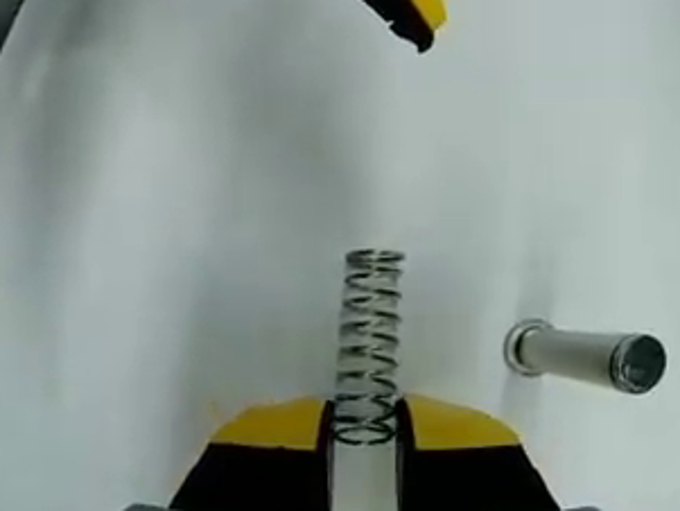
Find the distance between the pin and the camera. 8.4 cm.
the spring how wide 1.6 cm.
